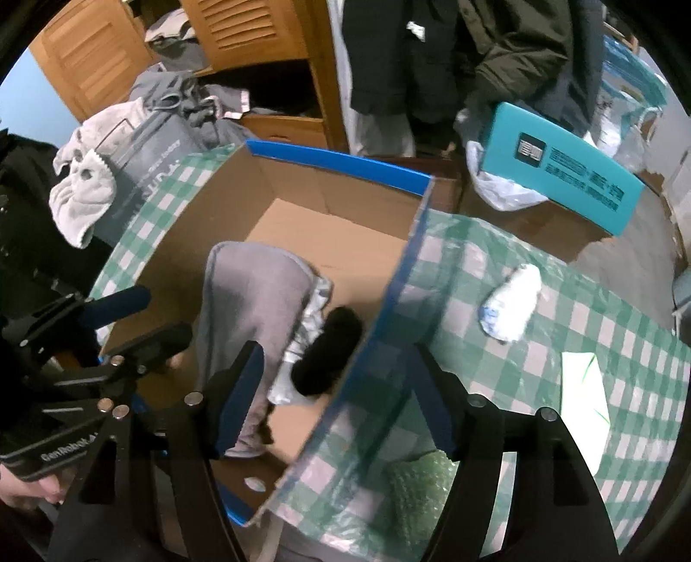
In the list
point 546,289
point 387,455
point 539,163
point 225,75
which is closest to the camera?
point 387,455

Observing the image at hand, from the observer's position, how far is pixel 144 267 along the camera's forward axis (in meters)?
0.226

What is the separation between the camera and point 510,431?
0.061m

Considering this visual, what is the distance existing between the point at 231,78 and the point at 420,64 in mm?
766

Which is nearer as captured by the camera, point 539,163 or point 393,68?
point 539,163

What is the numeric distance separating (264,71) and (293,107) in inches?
8.56

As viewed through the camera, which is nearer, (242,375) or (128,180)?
(242,375)

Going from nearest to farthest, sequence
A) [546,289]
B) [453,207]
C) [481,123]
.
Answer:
[546,289] → [481,123] → [453,207]

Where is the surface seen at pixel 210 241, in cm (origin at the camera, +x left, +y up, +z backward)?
(15.1, 4.7, -29.8)

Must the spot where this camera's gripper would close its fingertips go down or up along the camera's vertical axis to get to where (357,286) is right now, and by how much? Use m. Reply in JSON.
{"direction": "up", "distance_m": 0.029}

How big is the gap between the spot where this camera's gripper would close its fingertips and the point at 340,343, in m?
0.103

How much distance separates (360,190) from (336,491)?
30.4 cm

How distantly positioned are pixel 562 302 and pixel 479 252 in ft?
0.435

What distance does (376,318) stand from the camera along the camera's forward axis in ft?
0.532

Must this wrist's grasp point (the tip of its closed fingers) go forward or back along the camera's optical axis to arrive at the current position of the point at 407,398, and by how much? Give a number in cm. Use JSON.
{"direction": "forward", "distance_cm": 9.7}

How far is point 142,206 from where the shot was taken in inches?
17.17

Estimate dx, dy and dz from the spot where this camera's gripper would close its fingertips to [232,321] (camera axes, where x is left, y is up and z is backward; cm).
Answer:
(9.4, -0.2, -10.2)

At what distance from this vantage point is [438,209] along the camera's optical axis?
0.669m

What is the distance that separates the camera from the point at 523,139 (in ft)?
1.019

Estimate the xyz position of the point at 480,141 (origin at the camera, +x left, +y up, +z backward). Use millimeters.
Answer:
(-282, 267, -408)

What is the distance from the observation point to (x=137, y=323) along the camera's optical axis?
23.4 cm

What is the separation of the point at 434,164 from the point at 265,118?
56.9cm

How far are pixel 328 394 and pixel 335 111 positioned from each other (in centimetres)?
73.8

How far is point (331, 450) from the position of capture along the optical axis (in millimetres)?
223

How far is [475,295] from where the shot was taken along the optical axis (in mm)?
256

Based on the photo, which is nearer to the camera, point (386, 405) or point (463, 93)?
point (386, 405)

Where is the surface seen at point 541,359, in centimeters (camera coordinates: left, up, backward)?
(-23.4, -9.0, -22.4)
